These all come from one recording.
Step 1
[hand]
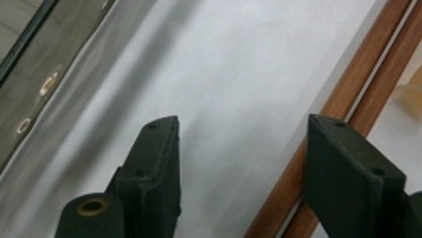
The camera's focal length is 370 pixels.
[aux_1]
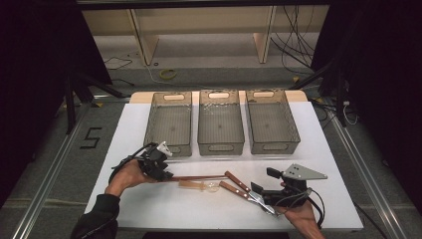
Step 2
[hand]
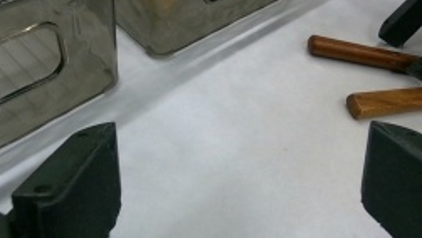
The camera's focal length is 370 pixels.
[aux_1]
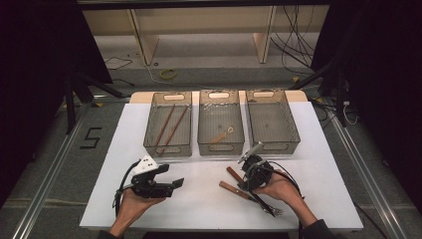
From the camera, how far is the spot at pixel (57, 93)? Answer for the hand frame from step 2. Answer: Measured from the camera, the spot at pixel (57, 93) is 18.2 centimetres away.
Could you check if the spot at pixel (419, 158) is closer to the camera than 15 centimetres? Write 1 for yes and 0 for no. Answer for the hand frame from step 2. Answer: 1
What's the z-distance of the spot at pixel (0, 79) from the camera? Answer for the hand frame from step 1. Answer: The spot at pixel (0, 79) sits 8.9 centimetres from the camera.
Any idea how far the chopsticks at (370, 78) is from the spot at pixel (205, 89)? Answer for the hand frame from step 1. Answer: A string stretched from the chopsticks at (370, 78) to the spot at pixel (205, 89) would measure 5.0 centimetres.
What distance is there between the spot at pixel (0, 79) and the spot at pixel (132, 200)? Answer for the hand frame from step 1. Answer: As the crow flies, the spot at pixel (0, 79) to the spot at pixel (132, 200) is 4.8 centimetres.
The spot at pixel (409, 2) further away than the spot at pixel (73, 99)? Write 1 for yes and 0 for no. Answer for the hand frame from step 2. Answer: 1
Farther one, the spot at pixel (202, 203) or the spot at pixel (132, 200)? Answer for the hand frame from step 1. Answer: Checking the spot at pixel (202, 203) against the spot at pixel (132, 200), the farther from the camera turns out to be the spot at pixel (202, 203).
